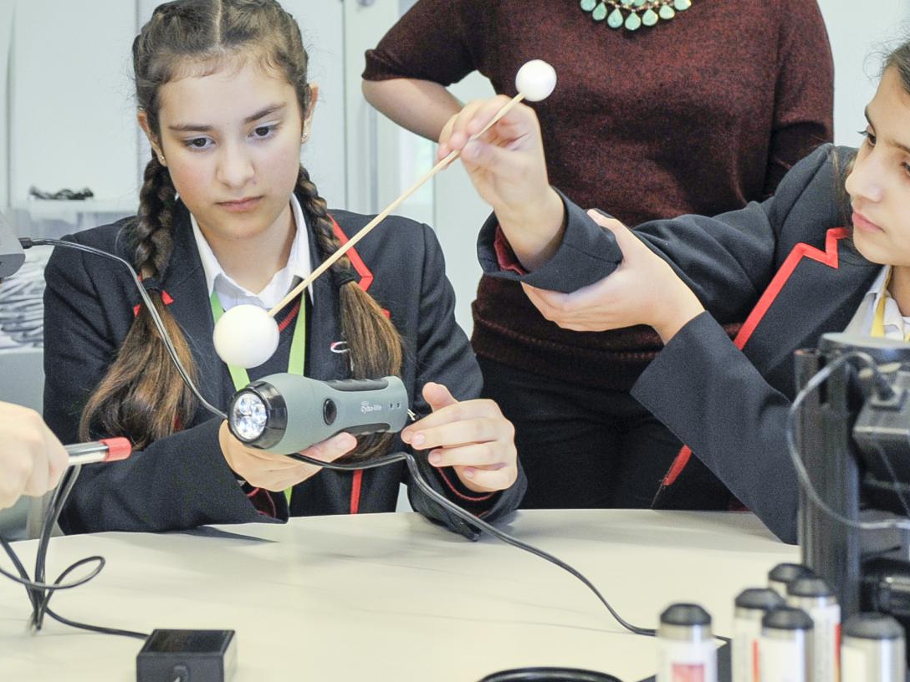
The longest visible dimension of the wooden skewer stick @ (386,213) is 0.8 feet.
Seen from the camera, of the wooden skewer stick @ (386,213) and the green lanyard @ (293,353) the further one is the green lanyard.
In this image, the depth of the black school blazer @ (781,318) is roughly 5.3 feet.
